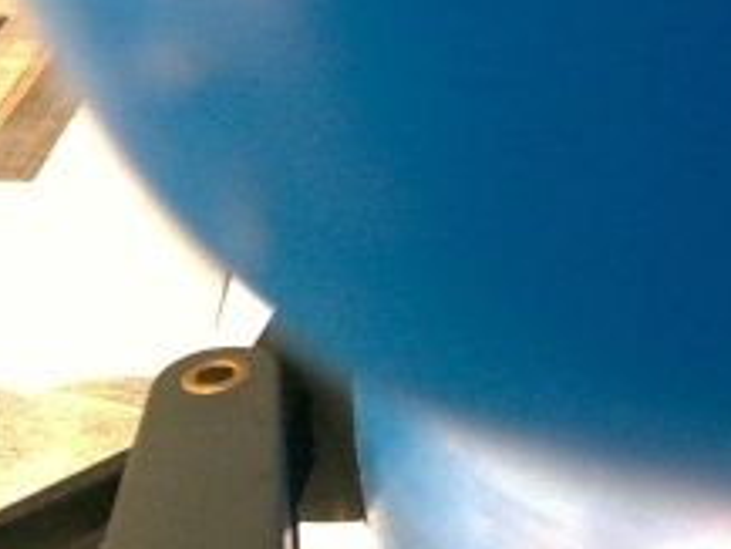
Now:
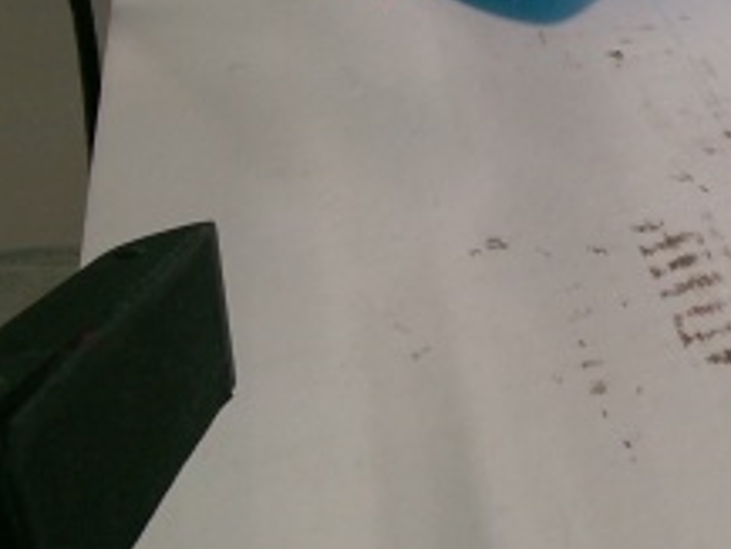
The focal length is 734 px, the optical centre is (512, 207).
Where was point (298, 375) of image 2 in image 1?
out of view
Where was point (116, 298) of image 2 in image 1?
on the gripper
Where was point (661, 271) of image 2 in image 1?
out of view
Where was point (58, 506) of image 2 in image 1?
on the gripper
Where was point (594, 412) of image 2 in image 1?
out of view
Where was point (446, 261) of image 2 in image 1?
out of view
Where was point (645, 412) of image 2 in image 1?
out of view
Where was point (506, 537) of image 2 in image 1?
out of view
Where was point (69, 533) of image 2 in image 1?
on the gripper
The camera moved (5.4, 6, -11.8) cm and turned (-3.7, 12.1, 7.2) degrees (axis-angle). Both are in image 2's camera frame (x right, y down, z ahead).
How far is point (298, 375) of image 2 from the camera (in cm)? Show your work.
In image 1: out of view, so can't triangulate
Estimated depth: about 26.0 cm
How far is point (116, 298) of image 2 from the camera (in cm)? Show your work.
In image 1: it moves with the camera, so can't triangulate
Estimated depth: about 7.3 cm
